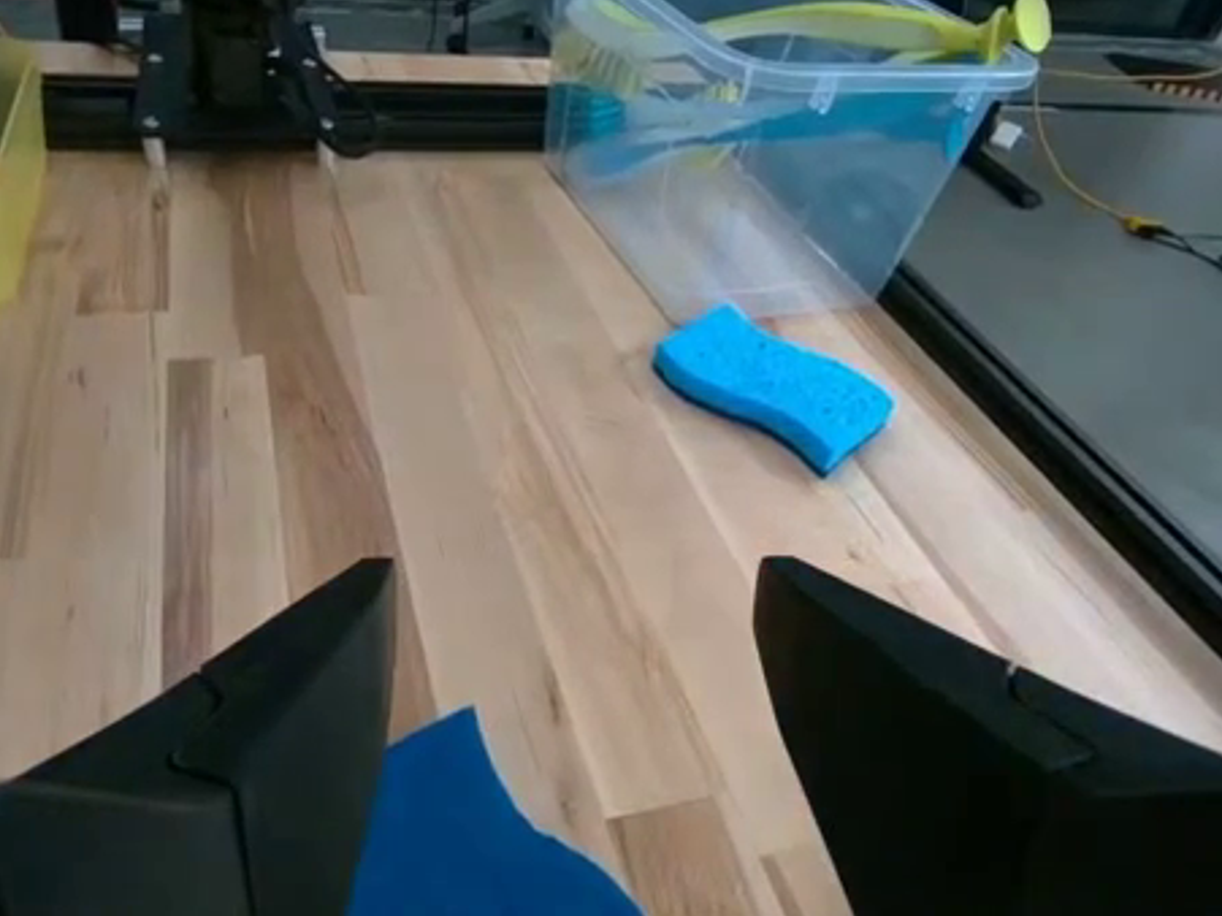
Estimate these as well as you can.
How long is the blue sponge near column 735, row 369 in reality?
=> It measures roughly 10.7 centimeters.
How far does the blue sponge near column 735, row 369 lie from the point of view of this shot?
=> Maybe 43.3 centimeters.
